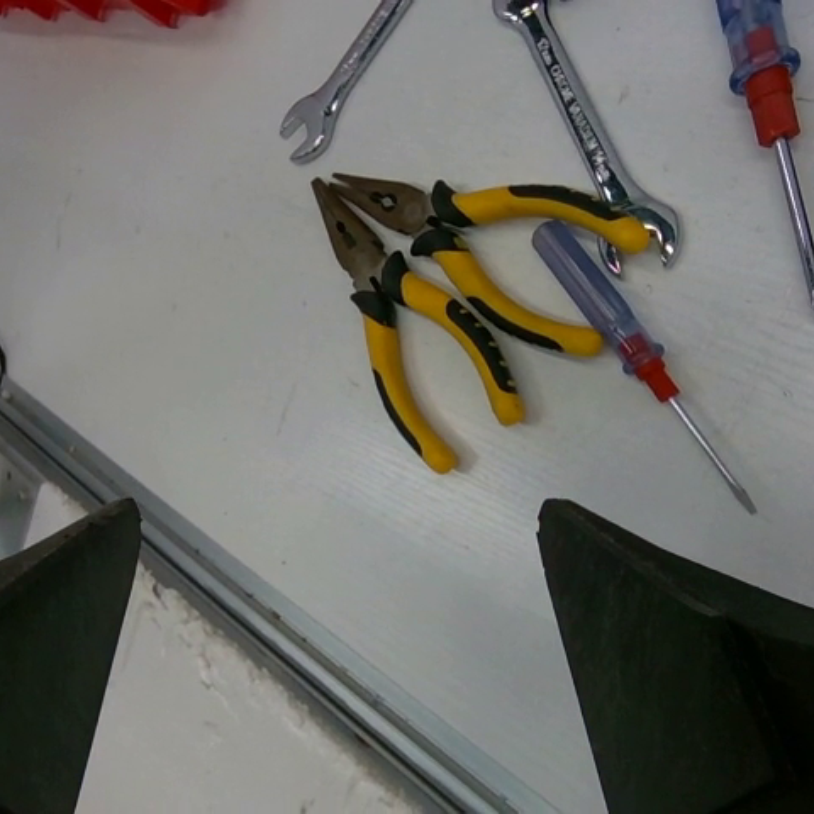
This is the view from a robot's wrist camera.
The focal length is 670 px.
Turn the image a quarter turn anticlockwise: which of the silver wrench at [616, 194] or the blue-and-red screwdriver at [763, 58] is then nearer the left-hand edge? the blue-and-red screwdriver
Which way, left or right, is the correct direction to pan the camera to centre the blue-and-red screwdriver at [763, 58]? right
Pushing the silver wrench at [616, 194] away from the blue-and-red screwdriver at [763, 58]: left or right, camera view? left
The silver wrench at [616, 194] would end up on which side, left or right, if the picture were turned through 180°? left
